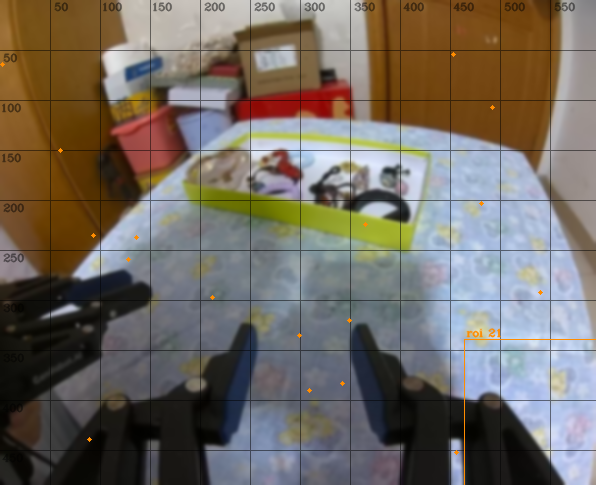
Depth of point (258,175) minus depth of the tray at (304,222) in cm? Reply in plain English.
It's 9.7cm deeper.
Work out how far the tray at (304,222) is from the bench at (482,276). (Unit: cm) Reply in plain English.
They're about 17.7cm apart.
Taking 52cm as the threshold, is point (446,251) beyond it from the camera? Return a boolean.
False
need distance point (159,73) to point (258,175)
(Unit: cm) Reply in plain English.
My estimate is 72.2cm.
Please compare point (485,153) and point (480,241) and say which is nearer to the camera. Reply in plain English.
Point (480,241) is the nearer one.
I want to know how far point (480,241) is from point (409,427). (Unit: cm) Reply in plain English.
23.9cm
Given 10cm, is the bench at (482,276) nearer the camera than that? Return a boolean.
False
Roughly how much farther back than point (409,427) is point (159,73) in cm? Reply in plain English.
By about 65.5cm.
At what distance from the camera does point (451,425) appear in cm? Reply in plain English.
About 5.7cm.
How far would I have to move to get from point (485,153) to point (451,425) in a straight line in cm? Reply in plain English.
Roughly 45.0cm.
